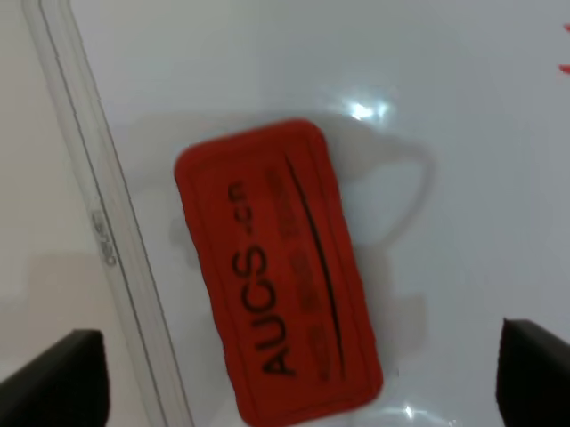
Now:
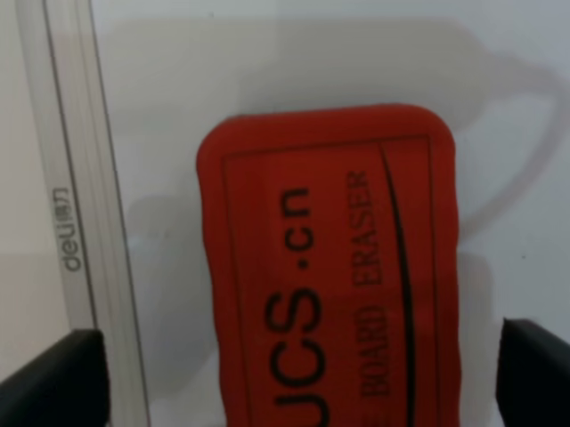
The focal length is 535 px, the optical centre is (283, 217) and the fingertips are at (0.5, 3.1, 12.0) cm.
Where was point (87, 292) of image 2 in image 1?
[123, 279]
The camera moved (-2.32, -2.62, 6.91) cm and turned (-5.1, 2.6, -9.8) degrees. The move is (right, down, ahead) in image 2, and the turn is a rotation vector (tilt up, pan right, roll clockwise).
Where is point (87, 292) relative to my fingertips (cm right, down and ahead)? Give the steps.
Match in image 1: (123, 279)
Lens distortion: small
With the camera's turn undone = (123, 279) rotated by (5.1, -2.6, 9.8) degrees = (93, 201)
Shift in y = 201 - 292 = -91 px
Pixels from centre = 201 - 217 = -16 px
Depth = (focal length * move down - pixels from centre * move ahead) / shift = (535 * (-2.62) - (-16) * 6.91) / (-91) = (-1401.7 - (-110.56)) / (-91) = -1291.14 / (-91) = 14.2 cm
Right of the camera = (x - centre x) * depth / focal length = (87 - 283) * 14.2 / 535 = -5.2 cm
Down from the camera = (y - centre y) * depth / focal length = (292 - 217) * 14.2 / 535 = 2.0 cm
From the fingertips = (right, down, depth) - fingertips = (-5.2, 2.0, 14.2) - (0.5, 3.1, 12.0) = (-5.7, -1.1, 2.2) cm
Is that point where the fingertips would close? no
